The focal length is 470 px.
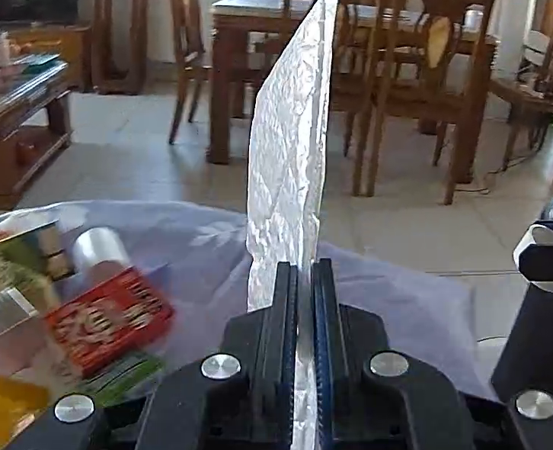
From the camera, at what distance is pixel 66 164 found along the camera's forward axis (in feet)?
7.05

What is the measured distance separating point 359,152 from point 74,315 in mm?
1872

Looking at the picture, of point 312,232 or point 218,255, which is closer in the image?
point 312,232

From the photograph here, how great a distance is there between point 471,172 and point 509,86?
694mm

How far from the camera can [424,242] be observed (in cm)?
179.6

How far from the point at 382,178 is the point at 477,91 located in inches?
24.96

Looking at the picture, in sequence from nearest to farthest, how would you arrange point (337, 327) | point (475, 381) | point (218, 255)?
point (337, 327) → point (475, 381) → point (218, 255)

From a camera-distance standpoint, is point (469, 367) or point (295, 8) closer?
point (469, 367)

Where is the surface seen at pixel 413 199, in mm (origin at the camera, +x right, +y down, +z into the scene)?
(629, -110, 2102)

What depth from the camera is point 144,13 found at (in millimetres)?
3024

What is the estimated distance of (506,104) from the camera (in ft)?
10.46

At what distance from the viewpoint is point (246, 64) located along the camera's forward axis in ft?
7.15

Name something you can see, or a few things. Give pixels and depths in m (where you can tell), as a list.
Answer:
- red box [106,323]: 0.277 m
- silver bubble mailer [290,139]

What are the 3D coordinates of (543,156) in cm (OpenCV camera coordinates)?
(176.8, -41.0, 275.0)

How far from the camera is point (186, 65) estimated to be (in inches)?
87.38

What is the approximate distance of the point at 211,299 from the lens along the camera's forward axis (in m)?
0.36

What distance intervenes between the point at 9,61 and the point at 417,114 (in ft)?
6.30

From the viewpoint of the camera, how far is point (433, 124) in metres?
2.86
